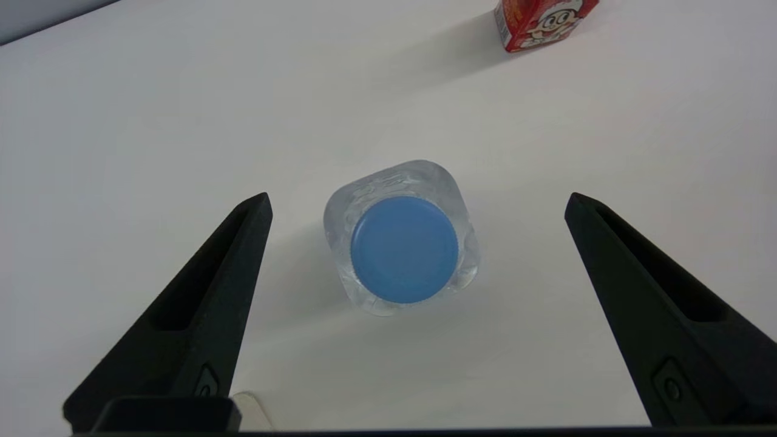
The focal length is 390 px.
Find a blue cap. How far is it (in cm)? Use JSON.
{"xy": [403, 240], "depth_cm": 11.4}
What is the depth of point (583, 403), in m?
0.287
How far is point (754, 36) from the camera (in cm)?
28.4
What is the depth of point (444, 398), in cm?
28.8
